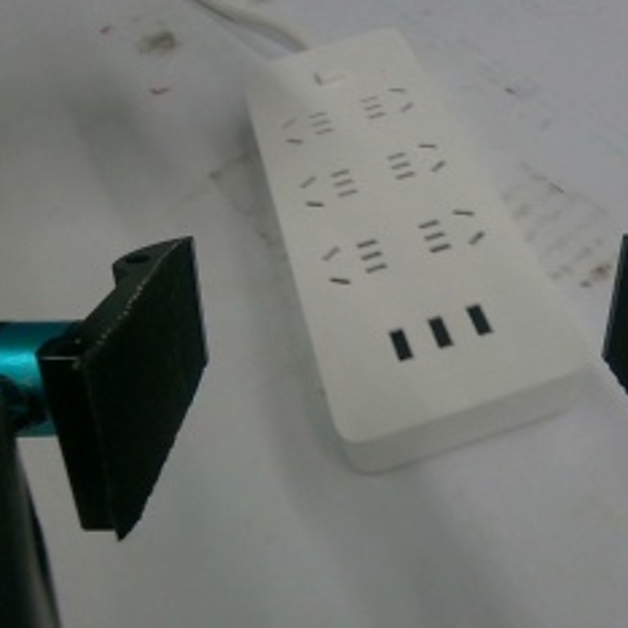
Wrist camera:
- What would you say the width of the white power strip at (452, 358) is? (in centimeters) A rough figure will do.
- 8 cm
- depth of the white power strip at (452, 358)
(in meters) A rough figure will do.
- 0.19 m
